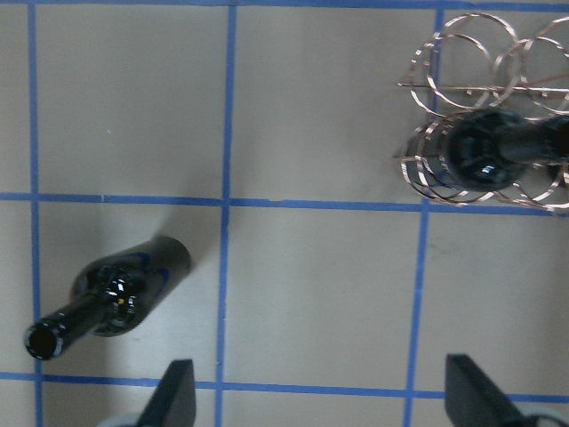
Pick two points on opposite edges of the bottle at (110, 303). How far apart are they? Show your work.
Physical size: about 6.6 cm
Opposite edges: (80, 273), (134, 327)
Size in pixels = sqrt((134 - 80)^2 + (327 - 273)^2) = 76 px
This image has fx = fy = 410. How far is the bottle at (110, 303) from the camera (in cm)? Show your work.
Depth = focal length * physical size / size in pixels = 410 * 6.6 / 76 = 35.6 cm
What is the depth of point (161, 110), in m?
0.49
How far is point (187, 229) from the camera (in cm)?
50.9
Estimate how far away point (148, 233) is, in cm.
51.1
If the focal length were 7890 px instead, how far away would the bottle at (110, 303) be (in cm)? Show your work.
Depth = focal length * physical size / size in pixels = 7890 * 6.6 / 76 = 685.2 cm
